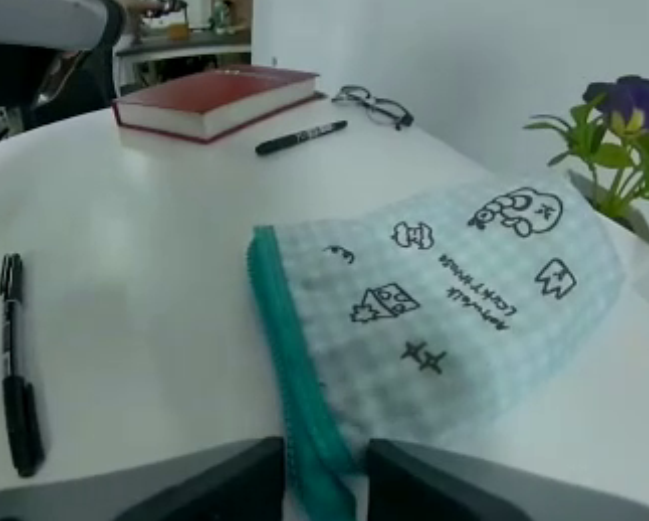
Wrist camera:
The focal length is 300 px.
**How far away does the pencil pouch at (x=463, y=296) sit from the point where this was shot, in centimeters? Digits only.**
12.4

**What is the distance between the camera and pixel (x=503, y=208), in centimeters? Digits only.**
14.4

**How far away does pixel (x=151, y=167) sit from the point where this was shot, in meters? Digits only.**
0.263

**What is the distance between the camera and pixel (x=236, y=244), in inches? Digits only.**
7.4

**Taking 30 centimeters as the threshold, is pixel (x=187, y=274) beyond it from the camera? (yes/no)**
no

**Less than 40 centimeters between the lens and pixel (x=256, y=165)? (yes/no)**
yes

